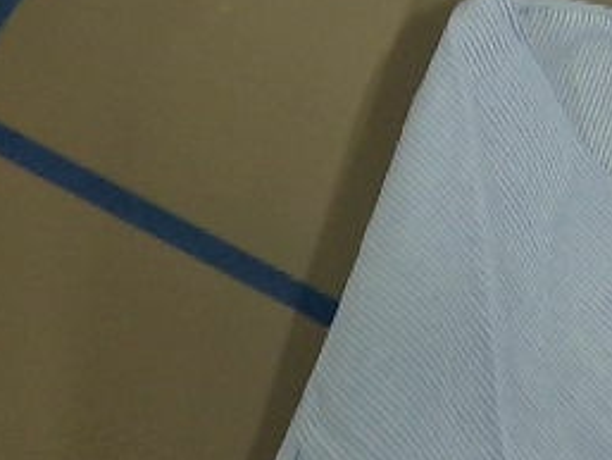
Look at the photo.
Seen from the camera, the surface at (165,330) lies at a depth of 39.1 centimetres.
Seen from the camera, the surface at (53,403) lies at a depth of 38.1 centimetres.
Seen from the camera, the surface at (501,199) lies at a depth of 41.8 centimetres.
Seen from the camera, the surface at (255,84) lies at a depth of 41.0 centimetres.
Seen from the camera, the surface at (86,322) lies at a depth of 38.7 centimetres.
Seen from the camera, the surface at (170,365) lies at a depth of 38.9 centimetres.
